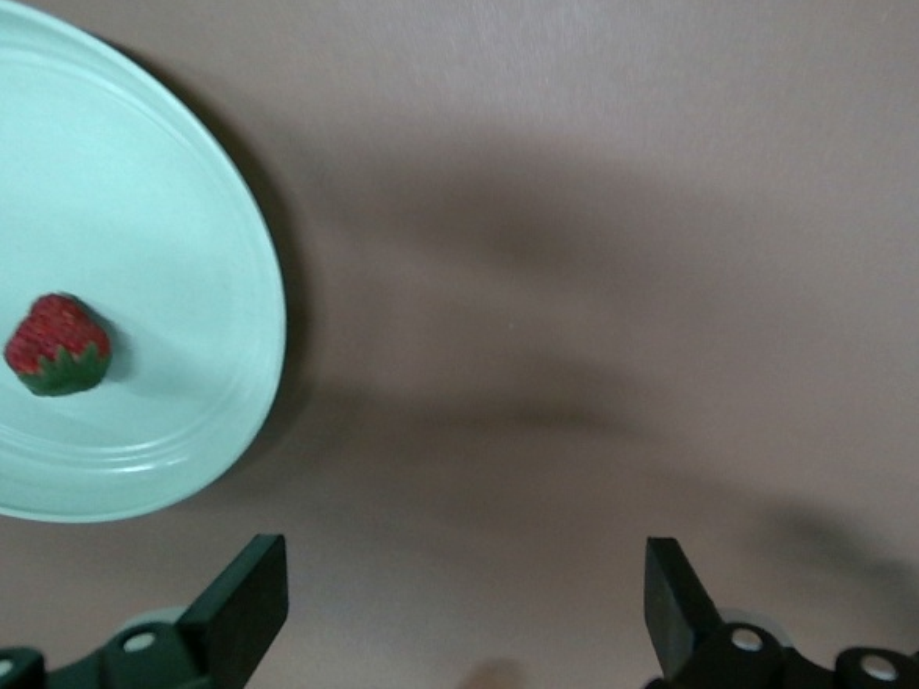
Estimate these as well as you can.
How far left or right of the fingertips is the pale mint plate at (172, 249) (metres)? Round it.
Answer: left: 0.12
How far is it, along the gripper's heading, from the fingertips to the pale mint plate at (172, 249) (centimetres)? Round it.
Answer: 8
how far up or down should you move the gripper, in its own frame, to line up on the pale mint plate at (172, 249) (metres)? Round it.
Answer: up: 0.08
